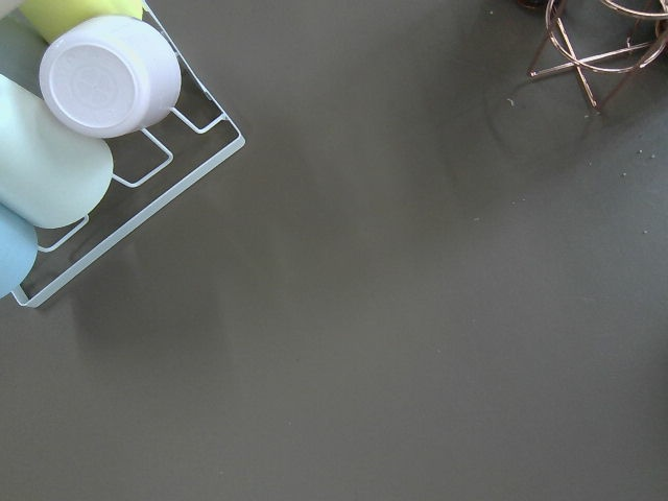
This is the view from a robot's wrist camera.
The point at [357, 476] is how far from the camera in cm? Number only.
35.6
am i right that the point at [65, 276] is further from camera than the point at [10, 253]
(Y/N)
Y.
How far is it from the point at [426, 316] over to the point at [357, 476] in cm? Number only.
12.8
